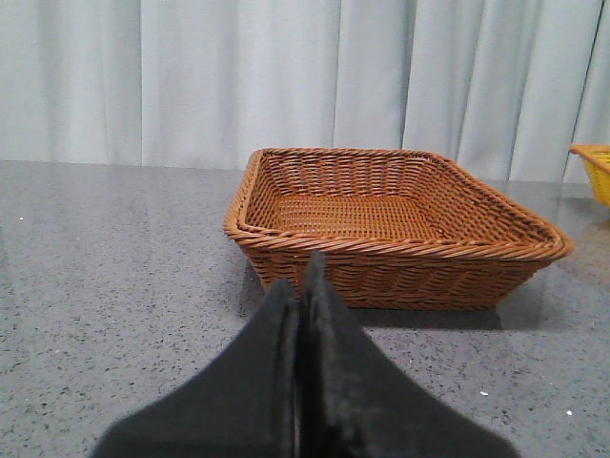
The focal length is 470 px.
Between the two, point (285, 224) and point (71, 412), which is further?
point (285, 224)

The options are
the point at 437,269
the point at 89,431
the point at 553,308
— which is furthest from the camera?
the point at 553,308

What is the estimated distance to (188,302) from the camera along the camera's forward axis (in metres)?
0.350

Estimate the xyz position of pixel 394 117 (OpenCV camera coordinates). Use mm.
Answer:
(145, -148, 769)

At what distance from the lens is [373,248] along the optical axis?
29.6 cm

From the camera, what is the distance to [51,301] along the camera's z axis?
0.344 m

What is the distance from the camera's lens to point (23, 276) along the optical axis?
383 mm

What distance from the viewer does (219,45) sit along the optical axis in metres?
0.728

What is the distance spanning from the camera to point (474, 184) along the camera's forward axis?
47.0 centimetres

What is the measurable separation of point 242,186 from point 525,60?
0.579 metres

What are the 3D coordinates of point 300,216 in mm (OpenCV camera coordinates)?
(-6, 9, 530)

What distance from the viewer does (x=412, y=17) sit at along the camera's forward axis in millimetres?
728

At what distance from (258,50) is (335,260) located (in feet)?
1.707

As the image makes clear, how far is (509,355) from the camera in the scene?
11.92 inches

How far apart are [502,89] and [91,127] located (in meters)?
0.671

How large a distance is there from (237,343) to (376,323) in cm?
26.4

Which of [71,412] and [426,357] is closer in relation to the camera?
[71,412]

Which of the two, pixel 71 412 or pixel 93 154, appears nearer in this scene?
pixel 71 412

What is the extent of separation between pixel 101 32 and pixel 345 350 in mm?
765

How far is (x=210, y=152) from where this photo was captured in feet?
2.570

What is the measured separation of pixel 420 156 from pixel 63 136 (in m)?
0.570

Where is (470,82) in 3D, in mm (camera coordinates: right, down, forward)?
(264, -201, 754)

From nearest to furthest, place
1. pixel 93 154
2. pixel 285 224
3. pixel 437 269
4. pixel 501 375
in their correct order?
pixel 501 375
pixel 437 269
pixel 285 224
pixel 93 154
